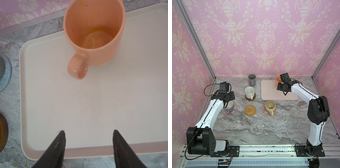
> After a 0.2 m push forward along its pointing axis, is the end effector still shy of the tray near x=127, y=101? Answer yes or no.
No.
> Compute the displacement from the fingertips to the peach-orange mug near x=94, y=29 in the end-effector frame.
0.016 m right, 0.091 m up and 0.173 m forward.
> Is the tool tip left of the tray near x=127, y=101? Answer yes or no.
Yes.
